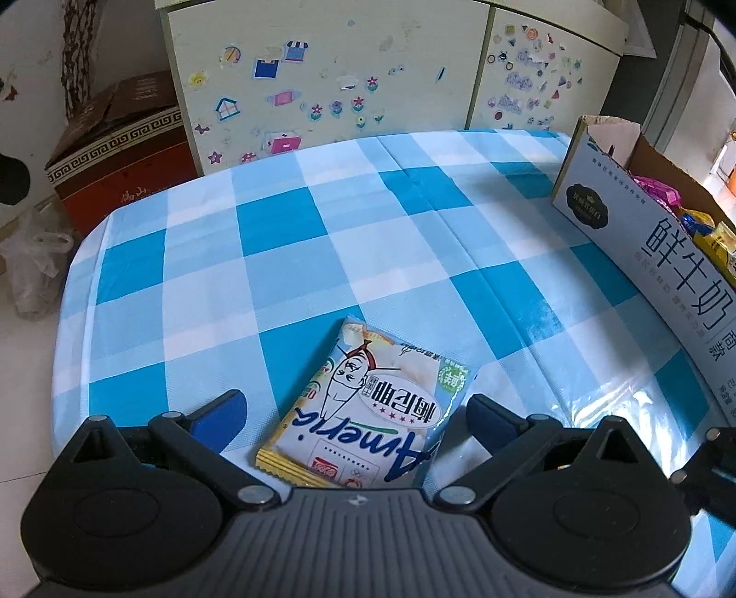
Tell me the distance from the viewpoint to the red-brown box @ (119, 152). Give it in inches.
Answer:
12.7 in
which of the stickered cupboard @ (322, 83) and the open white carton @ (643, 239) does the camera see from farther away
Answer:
the stickered cupboard
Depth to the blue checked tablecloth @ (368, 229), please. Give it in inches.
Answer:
8.4 in
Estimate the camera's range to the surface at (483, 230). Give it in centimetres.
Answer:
21.9 cm
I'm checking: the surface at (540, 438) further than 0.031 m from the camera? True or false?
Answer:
true
